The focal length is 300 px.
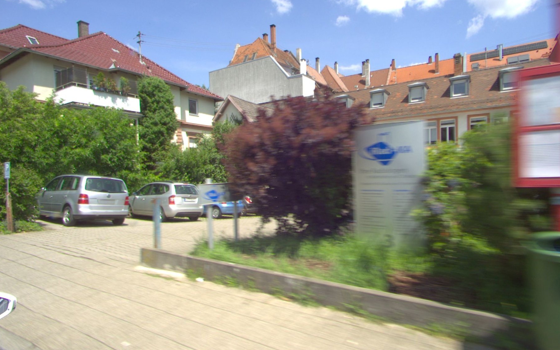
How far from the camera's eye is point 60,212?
10.1m

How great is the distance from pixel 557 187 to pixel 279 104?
3.85m

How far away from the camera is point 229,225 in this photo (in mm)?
11792

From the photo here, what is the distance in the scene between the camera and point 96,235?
783 centimetres

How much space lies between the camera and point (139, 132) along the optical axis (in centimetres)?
1500

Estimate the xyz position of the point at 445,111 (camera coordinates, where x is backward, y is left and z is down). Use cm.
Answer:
(-2117, -1159, -426)

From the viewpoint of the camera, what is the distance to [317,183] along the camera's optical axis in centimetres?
516

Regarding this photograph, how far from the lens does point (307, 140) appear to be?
3.95 m

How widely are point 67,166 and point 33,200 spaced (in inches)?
164

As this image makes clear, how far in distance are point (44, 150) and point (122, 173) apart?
292cm

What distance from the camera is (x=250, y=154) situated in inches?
194

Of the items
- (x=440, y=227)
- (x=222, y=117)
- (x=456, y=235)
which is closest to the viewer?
(x=440, y=227)

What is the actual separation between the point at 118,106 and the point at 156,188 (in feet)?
21.3

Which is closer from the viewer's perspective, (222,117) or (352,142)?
(352,142)

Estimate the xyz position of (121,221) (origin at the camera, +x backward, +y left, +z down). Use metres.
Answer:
(-10.84, 5.58, 1.59)

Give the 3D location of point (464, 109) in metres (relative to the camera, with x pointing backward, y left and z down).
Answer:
(-20.49, -12.56, -4.26)

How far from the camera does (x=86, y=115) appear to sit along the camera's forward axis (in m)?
13.7

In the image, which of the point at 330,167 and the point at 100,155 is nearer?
the point at 330,167

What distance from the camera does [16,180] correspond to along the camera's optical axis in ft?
28.2

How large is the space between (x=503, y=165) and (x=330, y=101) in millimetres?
2818

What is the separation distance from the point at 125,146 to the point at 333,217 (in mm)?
11917

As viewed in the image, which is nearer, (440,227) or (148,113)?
(440,227)

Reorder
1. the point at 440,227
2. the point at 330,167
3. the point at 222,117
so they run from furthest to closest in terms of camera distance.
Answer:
1. the point at 222,117
2. the point at 330,167
3. the point at 440,227
